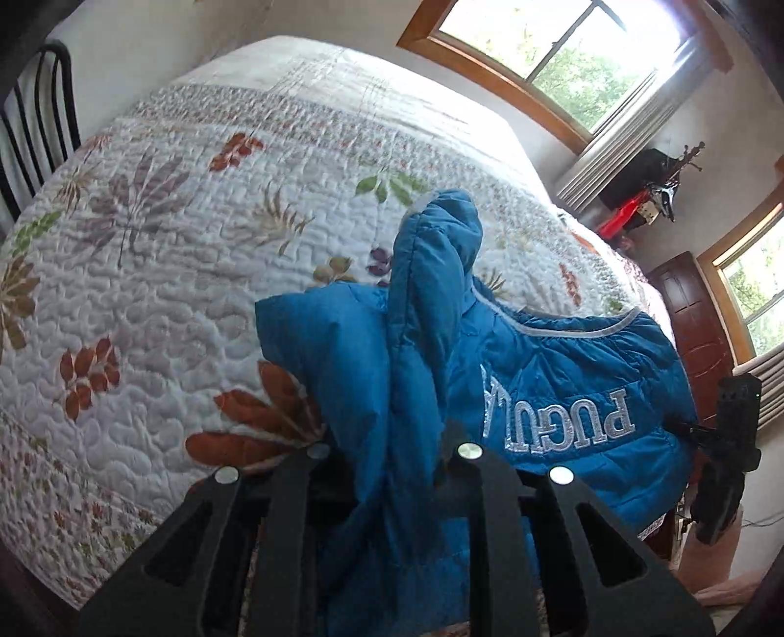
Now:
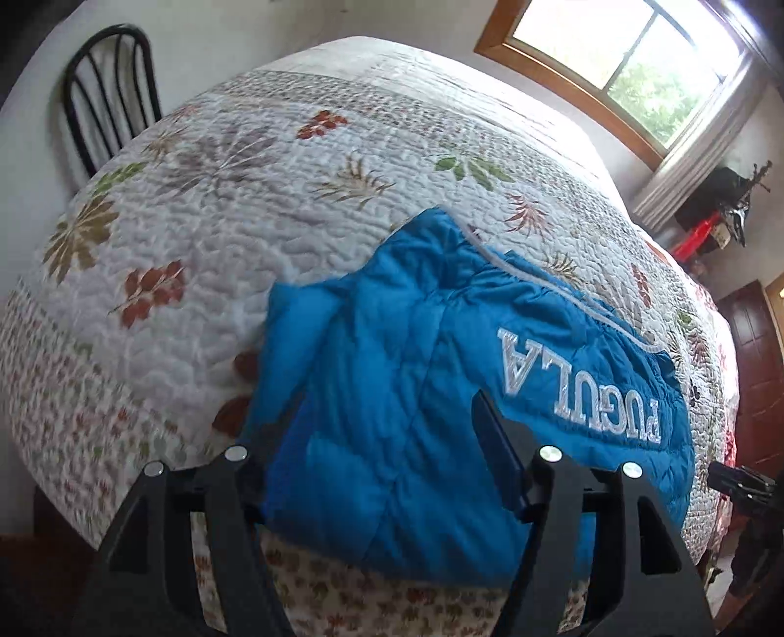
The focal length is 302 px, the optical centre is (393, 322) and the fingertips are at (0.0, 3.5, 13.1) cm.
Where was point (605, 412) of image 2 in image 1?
[546, 434]
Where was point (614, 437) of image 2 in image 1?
[559, 455]
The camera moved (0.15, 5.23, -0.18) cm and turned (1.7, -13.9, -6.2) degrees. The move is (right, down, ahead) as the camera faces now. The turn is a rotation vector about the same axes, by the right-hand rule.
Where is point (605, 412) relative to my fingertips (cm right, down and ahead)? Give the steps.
Same point in image 1: (546, 434)
Lens distortion: significant, but it mostly cancels in the depth
Without the rotation = (546, 434) rotated by (-1.7, 13.9, 6.2) degrees = (639, 488)
Shift in y = 488 - 412 = 76 px
Pixels from centre = 488 - 322 = 166 px
Depth = (focal length × move down - pixels from centre × move ahead) / shift = (302 × 5.23 - 166 × (-0.18)) / 76 = (1579.46 - (-29.88)) / 76 = 1609.34 / 76 = 21.2 cm
Right of the camera ≈ 18.9 cm
Down from the camera ≈ 8.1 cm
From the fingertips = (right, down, depth) - fingertips = (18.9, 8.1, 21.2) - (0.0, 3.5, 13.1) = (18.9, 4.6, 8.1) cm
Between the fingers? no
